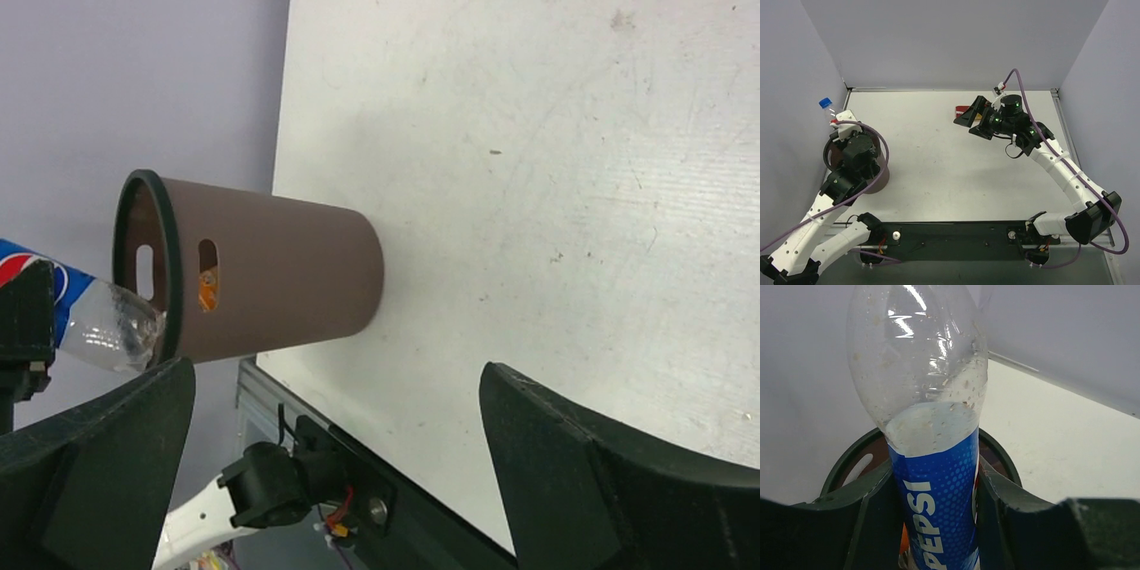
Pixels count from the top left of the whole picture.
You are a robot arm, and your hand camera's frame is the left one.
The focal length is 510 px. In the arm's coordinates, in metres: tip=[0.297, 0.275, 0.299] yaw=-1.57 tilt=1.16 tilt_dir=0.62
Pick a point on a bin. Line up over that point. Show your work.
Bin: pixel (284, 278)
Spot straight below the gripper: (702, 331)
Offset right in the image ~ -0.298 m
Offset up in the image ~ 0.037 m
Image right, in the arm's axes = (cos(yaw), sin(yaw)) = (cos(-1.57), sin(-1.57)) = (0.001, -1.000)
Image up, in the arm's axes = (-sin(yaw), cos(yaw)) = (1.000, 0.001)
Move = offset right * image right + offset up * image up = -0.298 * (0.001, -1.000) + 0.037 * (1.000, 0.001) = (0.037, 0.298) m
New position = tip + move = (0.297, 0.275) + (0.037, 0.298) = (0.334, 0.573) m
Distance to move = sqrt(0.037**2 + 0.298**2) = 0.300 m
Lined up before the move (within 0.02 m)? 0.300 >= 0.02, so no
